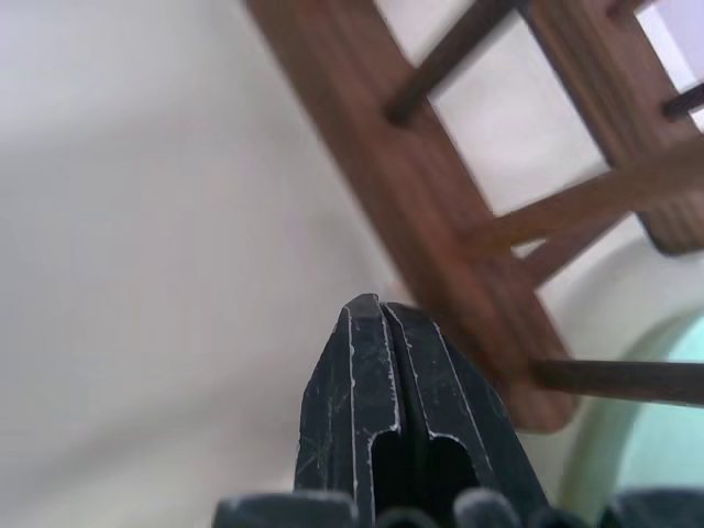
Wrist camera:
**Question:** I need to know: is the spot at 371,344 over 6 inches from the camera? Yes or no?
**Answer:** no

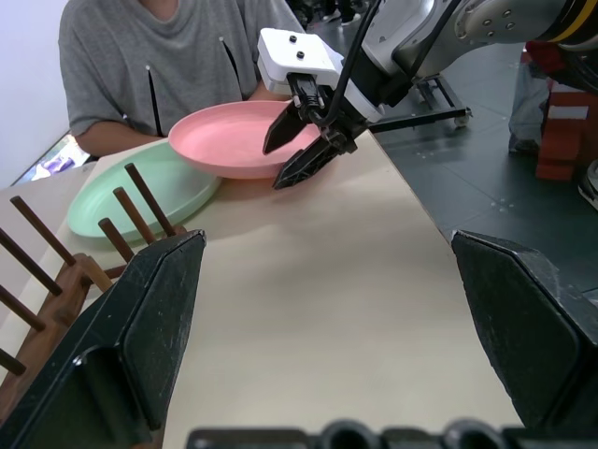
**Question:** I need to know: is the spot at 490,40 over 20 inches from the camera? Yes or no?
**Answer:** no

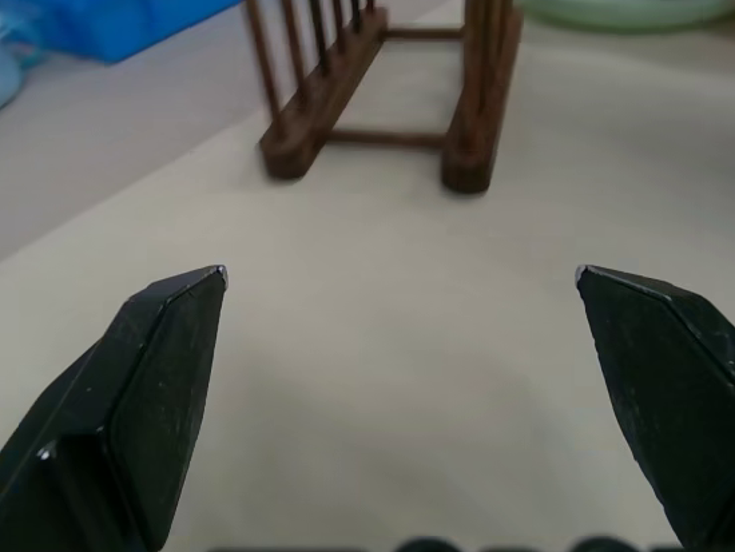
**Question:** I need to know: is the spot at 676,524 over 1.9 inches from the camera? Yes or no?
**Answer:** yes

